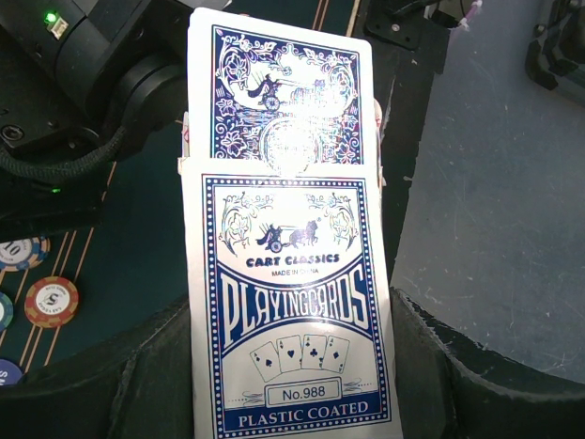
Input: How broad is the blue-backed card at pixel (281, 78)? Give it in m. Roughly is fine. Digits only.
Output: 0.06
